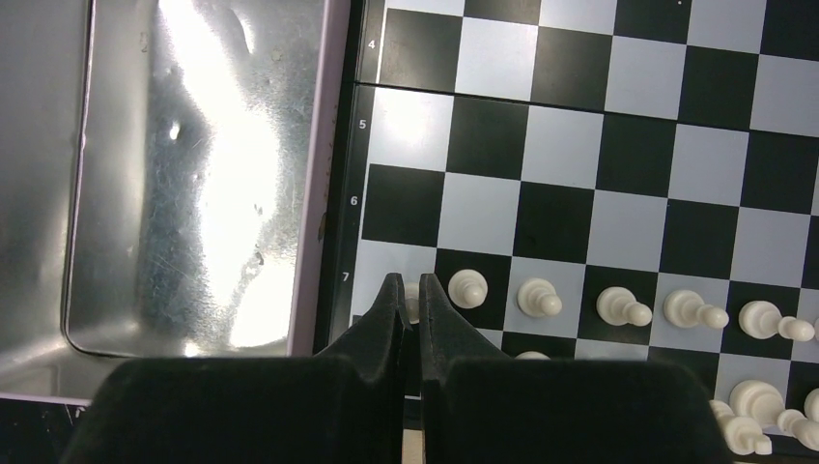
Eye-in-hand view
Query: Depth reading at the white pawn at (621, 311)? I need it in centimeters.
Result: 17 centimetres
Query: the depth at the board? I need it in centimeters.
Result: 17 centimetres
